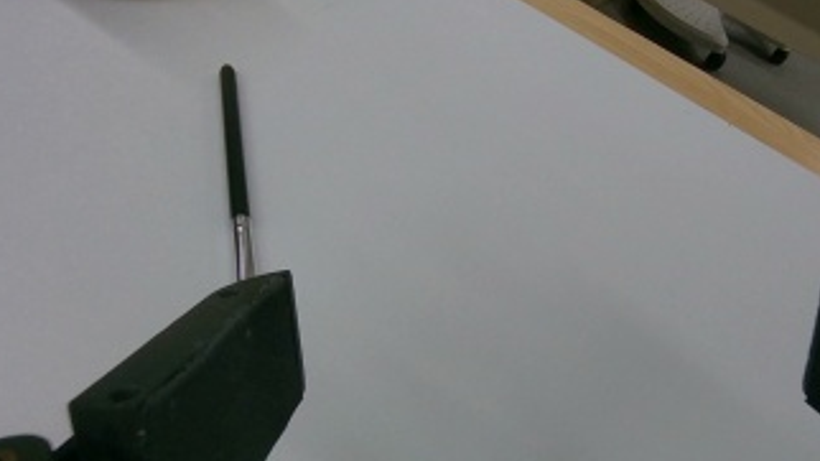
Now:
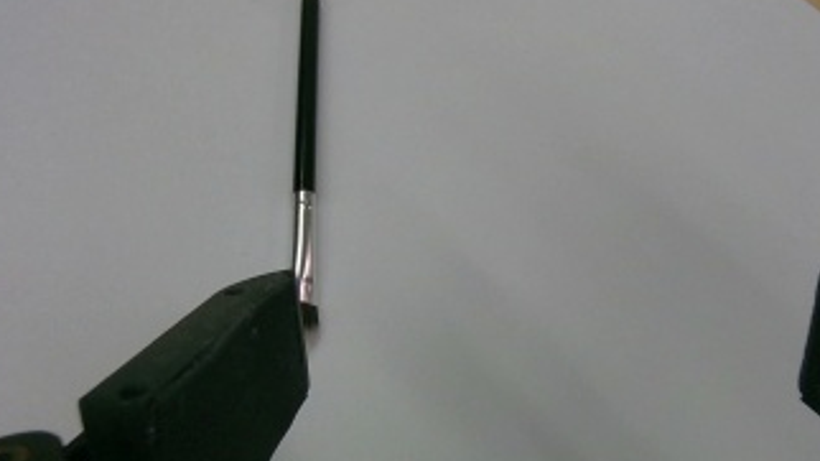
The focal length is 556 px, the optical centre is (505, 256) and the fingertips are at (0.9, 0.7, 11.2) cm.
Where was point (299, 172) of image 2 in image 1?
[234, 201]
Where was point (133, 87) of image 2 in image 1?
[68, 147]
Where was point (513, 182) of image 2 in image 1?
[423, 200]
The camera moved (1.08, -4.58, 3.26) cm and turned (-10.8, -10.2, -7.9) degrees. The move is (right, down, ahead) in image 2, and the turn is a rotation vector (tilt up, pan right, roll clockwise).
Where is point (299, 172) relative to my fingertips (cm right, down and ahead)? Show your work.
Match in image 1: (234, 201)
Lens distortion: small
Corrected for the turn = (234, 201) rotated by (10.8, 10.2, 7.9) degrees = (356, 70)
Parallax in y = 70 − 172 = -102 px
Pixels from centre = 70 − 256 = -186 px
Depth = (focal length × move down − pixels from centre × move ahead) / parallax = (556 × (-4.58) − (-186) × 3.26) / (-102) = (-2546.48 − (-606.36)) / (-102) = -1940.12 / (-102) = 19.0 cm
Right of the camera = (x − centre x) × depth / focal length = (299 − 505) × 19.0 / 556 = -7.0 cm
Down from the camera = (y − centre y) × depth / focal length = (172 − 256) × 19.0 / 556 = -2.9 cm
From the fingertips = (right, down, depth) − fingertips = (-7.0, -2.9, 19.0) − (0.9, 0.7, 11.2) = (-7.9, -3.6, 7.8) cm
Would closing now pinch that exact spot? no
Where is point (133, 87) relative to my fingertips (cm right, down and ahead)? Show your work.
Match in image 1: (68, 147)
Lens distortion: small
Corrected for the turn = (68, 147) rotated by (10.8, 10.2, 7.9) degrees = (213, 1)
Parallax in y = 1 − 87 = -86 px
Pixels from centre = 1 − 256 = -255 px
Depth = (focal length × move down − pixels from centre × move ahead) / parallax = (556 × (-4.58) − (-255) × 3.26) / (-86) = (-2546.48 − (-831.3)) / (-86) = -1715.18 / (-86) = 19.9 cm
Right of the camera ≈ -13.4 cm
Down from the camera ≈ -6.2 cm
From the fingertips = (right, down, depth) − fingertips = (-13.4, -6.2, 19.9) − (0.9, 0.7, 11.2) = (-14.3, -6.9, 8.7) cm
Would closing now pinch that exact spot? no
